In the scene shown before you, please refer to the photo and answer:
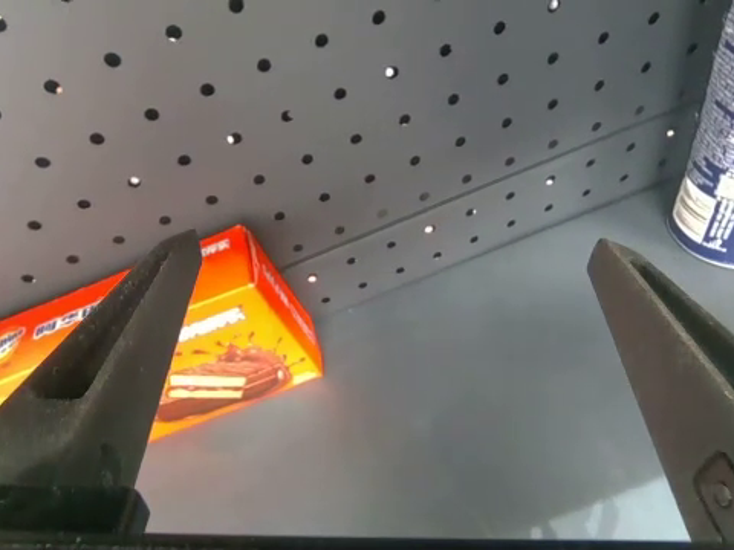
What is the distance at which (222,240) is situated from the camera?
9.54 inches

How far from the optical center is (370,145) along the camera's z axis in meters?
0.24

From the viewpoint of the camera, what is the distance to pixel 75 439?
0.07 metres

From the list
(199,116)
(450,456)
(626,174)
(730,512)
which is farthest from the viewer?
(626,174)

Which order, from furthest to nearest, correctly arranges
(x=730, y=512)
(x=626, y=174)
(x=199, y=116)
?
(x=626, y=174), (x=199, y=116), (x=730, y=512)

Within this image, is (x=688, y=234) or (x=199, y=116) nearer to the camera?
(x=199, y=116)

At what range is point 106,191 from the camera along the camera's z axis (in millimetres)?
221

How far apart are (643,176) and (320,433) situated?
25.1 centimetres

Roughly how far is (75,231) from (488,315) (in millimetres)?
224

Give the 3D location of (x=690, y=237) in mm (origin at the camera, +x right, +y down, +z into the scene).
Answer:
(182, -21, 285)

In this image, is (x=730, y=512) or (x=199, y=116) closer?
(x=730, y=512)

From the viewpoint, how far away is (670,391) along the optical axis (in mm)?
94

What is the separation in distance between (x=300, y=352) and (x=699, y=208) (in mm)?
224

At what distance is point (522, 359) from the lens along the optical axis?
0.28 m

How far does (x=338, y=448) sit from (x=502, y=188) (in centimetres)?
17.1

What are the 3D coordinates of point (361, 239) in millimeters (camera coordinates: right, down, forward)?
(-3, -20, 286)

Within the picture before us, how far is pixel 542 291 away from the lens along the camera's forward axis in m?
0.30

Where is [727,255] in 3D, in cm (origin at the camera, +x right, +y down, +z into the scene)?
(19.6, -1.0, 27.6)

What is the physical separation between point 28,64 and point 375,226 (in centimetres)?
17.2

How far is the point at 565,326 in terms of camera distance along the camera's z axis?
0.28 m

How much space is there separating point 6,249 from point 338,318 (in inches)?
7.12

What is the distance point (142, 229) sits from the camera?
0.24 meters
